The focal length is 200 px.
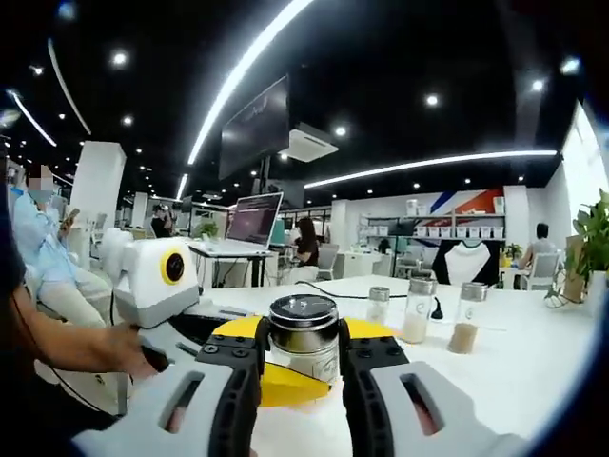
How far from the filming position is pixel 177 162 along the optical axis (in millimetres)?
4250

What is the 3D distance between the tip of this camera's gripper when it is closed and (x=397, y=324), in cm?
37.3

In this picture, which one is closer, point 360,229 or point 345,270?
point 345,270

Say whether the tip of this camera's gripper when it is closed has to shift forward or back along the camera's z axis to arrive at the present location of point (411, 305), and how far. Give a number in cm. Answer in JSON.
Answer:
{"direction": "forward", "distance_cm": 17.9}

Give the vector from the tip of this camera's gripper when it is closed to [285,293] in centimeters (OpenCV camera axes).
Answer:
(-6.5, 15.7, 50.4)

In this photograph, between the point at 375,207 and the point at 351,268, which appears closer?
the point at 351,268

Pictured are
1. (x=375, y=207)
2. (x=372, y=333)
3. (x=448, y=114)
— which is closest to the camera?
(x=372, y=333)

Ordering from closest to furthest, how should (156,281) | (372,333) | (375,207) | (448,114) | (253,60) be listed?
(372,333)
(156,281)
(253,60)
(448,114)
(375,207)

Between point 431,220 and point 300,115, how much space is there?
3.946m

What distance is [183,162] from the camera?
4.291 metres

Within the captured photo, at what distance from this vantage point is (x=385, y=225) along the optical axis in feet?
17.186

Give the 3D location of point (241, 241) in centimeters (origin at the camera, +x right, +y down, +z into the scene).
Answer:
(-27.1, 5.6, 86.2)

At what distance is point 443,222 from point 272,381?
5254 mm

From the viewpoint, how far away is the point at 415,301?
30.0 cm

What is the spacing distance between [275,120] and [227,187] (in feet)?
15.877

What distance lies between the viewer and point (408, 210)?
475.3cm

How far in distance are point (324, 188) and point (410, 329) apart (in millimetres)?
5533

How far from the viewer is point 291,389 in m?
0.082

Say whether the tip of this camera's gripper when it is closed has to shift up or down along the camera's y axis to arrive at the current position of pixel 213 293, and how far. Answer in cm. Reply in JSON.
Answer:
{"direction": "down", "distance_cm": 13.0}

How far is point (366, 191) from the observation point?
19.032ft

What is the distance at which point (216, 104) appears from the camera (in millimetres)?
2049

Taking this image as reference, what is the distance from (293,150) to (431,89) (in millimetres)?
2503

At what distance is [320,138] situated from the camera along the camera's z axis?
2.938 m

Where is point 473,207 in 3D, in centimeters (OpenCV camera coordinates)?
(413.7, -52.1, 355.1)

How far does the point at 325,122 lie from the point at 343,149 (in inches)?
37.72

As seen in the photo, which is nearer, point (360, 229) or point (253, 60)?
point (253, 60)

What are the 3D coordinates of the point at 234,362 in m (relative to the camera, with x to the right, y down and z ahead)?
(-0.027, 0.054, 0.064)
